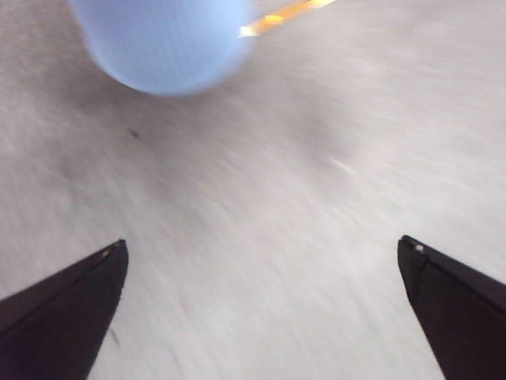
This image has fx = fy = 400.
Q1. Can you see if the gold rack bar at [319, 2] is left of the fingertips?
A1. Nope.

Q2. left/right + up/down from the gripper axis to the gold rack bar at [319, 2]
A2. In the gripper's own frame, pointing the fingers straight at the gold rack bar at [319, 2] calls for a shift of 37mm right and 82mm up.

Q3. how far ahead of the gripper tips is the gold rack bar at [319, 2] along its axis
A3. The gripper's remaining advance to be level with the gold rack bar at [319, 2] is 178mm.

